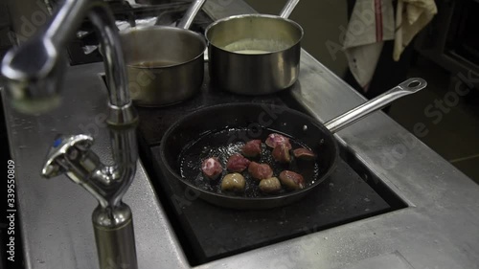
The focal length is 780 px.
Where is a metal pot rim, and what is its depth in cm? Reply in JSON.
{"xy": [254, 15], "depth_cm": 161.6}
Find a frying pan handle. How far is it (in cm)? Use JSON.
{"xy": [376, 103], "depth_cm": 134.4}
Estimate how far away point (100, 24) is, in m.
0.891
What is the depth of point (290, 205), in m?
1.218
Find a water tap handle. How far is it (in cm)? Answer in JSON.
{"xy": [70, 156], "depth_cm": 92.3}
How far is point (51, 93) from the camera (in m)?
0.780
